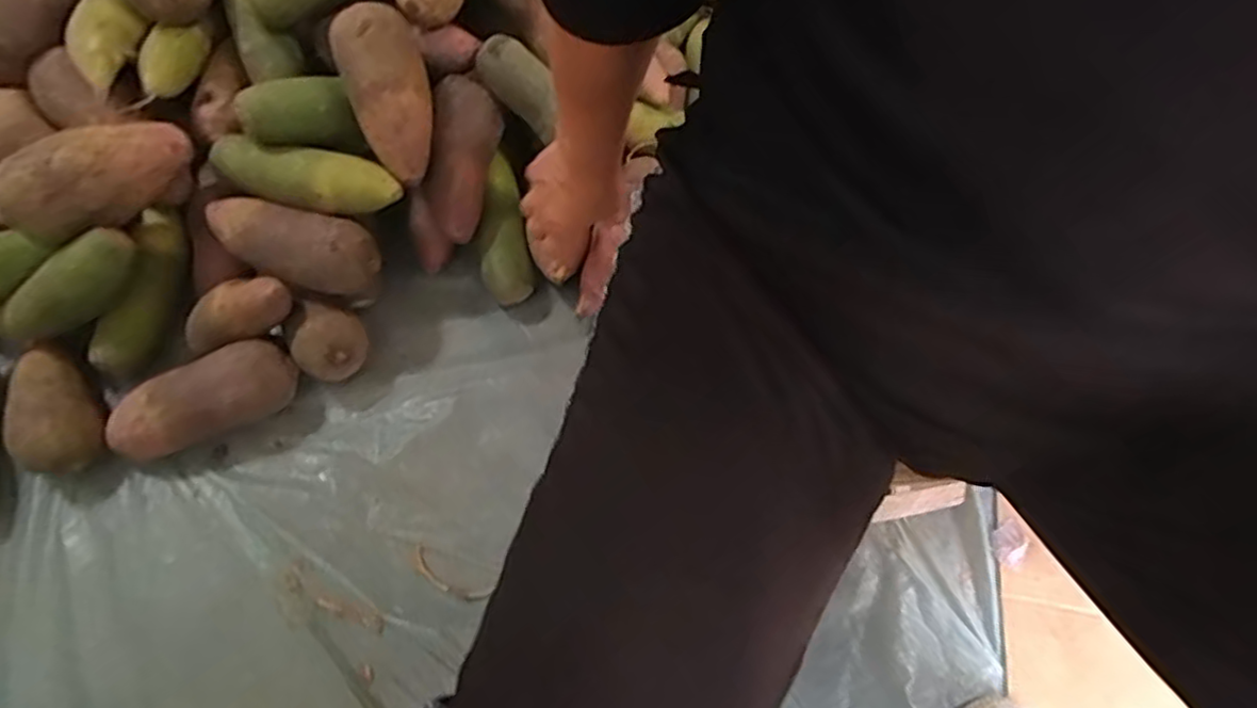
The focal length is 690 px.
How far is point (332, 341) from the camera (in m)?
0.610
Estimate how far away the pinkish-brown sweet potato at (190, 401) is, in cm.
61.8
